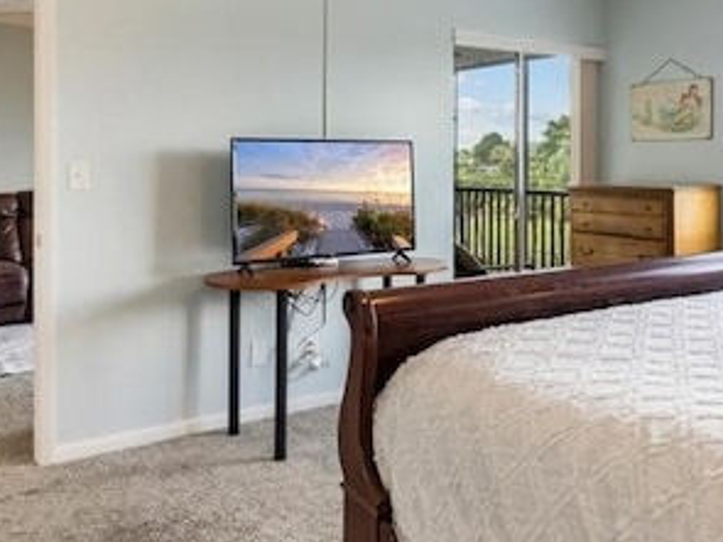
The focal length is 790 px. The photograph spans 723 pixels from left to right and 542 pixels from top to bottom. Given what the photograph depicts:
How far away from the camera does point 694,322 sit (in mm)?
2164

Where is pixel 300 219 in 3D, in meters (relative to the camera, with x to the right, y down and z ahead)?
(-0.27, -0.24, 3.67)

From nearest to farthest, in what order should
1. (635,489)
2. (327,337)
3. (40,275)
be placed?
1. (635,489)
2. (40,275)
3. (327,337)

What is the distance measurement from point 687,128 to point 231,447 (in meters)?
3.06

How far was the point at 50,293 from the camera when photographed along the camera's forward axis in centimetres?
346

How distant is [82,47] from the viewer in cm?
339

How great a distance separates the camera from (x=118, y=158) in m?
3.53

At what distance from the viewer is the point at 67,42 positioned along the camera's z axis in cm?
336

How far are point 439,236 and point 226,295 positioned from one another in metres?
1.29

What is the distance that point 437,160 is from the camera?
4.41m

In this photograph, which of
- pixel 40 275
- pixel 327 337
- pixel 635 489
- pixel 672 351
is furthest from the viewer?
pixel 327 337

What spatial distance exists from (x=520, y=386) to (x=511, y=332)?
15.7 inches

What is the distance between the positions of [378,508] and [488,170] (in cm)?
332

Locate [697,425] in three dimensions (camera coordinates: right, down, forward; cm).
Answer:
(59, 27, 138)

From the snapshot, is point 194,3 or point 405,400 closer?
point 405,400

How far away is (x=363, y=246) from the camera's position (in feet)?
12.6

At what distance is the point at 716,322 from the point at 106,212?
2.54 metres

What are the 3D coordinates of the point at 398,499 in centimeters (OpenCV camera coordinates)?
(9, 54, 196)

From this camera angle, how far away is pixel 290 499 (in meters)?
3.05

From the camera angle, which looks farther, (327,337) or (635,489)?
(327,337)

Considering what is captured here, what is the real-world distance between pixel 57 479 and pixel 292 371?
46.9 inches

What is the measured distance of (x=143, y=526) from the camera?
288 centimetres

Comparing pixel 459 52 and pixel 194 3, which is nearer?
pixel 194 3
